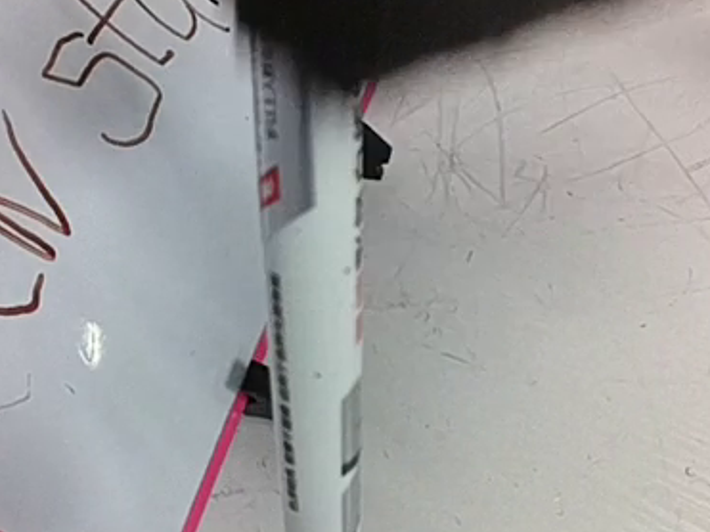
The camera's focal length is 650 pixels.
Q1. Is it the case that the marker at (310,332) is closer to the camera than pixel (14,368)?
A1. yes

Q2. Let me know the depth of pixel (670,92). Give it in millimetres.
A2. 399 mm

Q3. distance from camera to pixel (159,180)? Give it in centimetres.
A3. 26.1 cm

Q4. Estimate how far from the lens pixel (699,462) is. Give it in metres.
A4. 0.251 m

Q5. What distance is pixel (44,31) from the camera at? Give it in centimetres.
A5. 23.6 cm

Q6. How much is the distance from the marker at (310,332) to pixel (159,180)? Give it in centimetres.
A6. 21.5 cm

